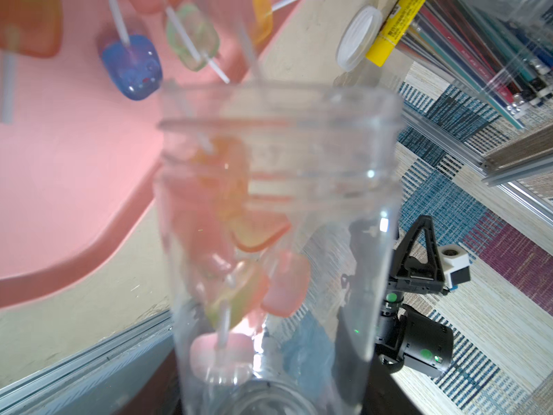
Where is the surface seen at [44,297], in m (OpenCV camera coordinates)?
(-0.127, 0.046, 0.127)

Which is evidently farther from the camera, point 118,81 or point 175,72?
point 175,72

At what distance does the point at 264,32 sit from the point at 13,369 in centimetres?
27.6

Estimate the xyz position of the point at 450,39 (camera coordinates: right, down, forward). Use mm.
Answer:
(206, -186, 272)

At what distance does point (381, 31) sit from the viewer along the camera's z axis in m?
0.274

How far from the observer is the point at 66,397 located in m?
0.262

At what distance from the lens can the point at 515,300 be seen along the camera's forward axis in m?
0.723

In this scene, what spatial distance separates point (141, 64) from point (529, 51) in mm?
371

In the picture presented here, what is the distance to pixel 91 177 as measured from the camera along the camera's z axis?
4.45 inches

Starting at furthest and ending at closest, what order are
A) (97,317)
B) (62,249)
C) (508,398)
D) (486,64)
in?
1. (508,398)
2. (486,64)
3. (97,317)
4. (62,249)

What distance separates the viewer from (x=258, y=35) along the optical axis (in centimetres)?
12.5

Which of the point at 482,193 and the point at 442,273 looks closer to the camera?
the point at 442,273

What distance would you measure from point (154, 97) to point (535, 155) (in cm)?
82.8

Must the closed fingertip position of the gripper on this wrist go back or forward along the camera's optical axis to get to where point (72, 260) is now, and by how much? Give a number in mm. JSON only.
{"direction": "forward", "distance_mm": 42}

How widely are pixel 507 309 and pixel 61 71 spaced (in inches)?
42.09

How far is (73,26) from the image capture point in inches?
2.79

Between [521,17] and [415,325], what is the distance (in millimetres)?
347

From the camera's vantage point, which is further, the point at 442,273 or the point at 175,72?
the point at 442,273

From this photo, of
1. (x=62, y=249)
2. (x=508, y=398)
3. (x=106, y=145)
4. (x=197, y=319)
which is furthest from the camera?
(x=508, y=398)

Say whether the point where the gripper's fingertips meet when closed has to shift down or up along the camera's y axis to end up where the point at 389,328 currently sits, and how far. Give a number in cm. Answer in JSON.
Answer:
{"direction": "down", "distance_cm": 12.4}

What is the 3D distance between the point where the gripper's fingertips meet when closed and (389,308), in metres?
0.319

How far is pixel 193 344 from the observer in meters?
0.080

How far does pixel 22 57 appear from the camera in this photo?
0.067 m

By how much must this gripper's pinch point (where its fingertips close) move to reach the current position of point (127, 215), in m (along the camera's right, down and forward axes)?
(-0.092, -0.043, 0.048)

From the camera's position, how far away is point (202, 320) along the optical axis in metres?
0.060

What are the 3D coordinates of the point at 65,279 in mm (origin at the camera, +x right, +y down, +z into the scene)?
(-124, 39, 136)

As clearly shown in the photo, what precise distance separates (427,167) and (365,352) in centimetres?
87.7
